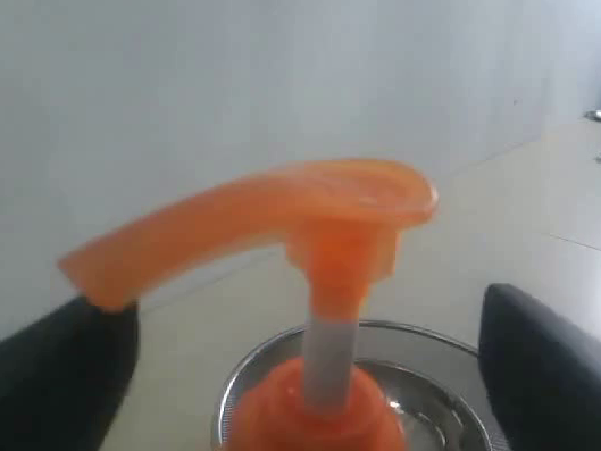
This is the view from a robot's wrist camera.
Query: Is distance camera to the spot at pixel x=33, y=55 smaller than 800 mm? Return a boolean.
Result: True
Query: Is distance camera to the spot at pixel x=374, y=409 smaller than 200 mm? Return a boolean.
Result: True
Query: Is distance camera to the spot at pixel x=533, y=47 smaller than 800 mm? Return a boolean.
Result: False
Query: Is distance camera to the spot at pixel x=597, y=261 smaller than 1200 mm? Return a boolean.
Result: True
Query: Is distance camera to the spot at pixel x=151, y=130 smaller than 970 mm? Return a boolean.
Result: True
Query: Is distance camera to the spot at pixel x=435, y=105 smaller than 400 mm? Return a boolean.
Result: False
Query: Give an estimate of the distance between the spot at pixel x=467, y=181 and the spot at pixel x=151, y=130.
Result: ~719 mm
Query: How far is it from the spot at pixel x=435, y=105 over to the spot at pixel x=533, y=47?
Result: ~451 mm
